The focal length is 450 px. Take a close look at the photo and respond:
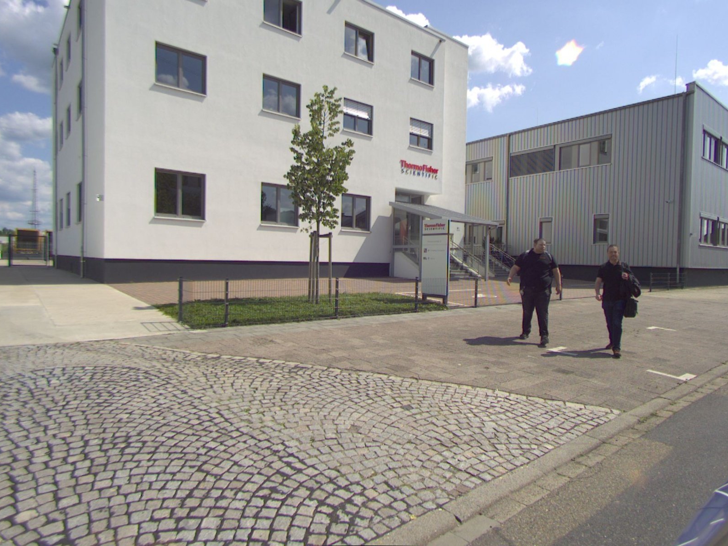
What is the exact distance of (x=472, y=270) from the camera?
79.7ft

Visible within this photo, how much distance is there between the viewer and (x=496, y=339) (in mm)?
8192

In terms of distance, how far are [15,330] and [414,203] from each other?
64.2ft

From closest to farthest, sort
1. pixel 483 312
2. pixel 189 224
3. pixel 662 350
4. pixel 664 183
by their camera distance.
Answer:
1. pixel 662 350
2. pixel 483 312
3. pixel 189 224
4. pixel 664 183

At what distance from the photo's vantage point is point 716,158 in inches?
1068

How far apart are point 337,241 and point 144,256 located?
862 centimetres

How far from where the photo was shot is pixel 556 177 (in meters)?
30.6

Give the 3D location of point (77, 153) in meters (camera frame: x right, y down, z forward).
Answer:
(-13.39, -5.38, 21.14)

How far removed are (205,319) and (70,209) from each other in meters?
18.9

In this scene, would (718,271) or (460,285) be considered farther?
(718,271)

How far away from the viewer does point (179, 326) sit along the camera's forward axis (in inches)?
330

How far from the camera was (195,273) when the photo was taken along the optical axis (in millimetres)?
17669

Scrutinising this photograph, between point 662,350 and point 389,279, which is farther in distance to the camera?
point 389,279

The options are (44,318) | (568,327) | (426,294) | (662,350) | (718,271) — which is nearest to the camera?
(662,350)

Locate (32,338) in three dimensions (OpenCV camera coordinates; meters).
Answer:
(-5.20, 0.99, 7.12)

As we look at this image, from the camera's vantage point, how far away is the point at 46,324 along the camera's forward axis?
8.19 meters

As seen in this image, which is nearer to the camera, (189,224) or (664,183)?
(189,224)

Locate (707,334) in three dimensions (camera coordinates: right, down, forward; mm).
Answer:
(7540, 1297, 9867)

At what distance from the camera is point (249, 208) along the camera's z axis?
1895 centimetres

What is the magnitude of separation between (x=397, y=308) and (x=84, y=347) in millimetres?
6820

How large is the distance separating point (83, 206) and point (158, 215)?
5.08m

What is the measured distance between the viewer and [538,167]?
3299cm

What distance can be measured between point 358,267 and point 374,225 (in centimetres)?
230
